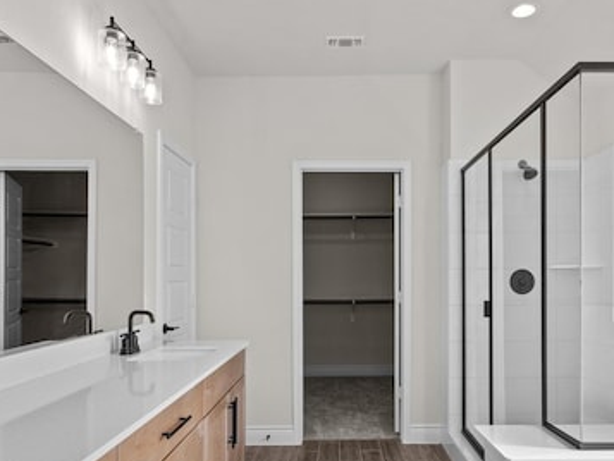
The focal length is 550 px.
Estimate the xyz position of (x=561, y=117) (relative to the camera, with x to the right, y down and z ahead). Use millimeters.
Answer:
(958, -420, 2041)

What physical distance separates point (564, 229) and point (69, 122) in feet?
6.36

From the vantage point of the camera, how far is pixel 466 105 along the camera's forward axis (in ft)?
12.4

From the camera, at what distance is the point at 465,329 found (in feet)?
11.7

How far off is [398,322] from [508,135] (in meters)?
1.73

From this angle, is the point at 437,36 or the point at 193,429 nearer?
the point at 193,429

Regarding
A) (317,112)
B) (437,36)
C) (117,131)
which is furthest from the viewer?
(317,112)

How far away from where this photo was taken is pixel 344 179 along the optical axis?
20.7 ft

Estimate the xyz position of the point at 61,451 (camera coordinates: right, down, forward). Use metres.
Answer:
(-0.50, 0.45, 1.14)

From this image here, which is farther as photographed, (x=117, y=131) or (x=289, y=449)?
(x=289, y=449)

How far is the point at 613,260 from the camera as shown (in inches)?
80.4

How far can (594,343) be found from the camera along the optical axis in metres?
1.96

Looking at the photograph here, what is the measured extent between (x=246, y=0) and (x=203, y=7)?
0.25 metres

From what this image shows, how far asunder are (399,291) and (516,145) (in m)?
1.62

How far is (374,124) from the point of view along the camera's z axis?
4054 millimetres

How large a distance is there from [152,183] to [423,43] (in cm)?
189

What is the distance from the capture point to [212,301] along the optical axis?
13.3 ft

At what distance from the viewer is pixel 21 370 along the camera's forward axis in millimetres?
1902

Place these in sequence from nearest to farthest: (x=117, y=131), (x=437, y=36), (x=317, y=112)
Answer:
(x=117, y=131) < (x=437, y=36) < (x=317, y=112)

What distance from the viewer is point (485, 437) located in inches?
77.4

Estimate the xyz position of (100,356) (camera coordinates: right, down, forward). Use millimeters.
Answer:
(-908, 567, 2498)

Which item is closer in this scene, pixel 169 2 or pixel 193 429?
pixel 193 429

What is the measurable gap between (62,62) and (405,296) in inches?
101
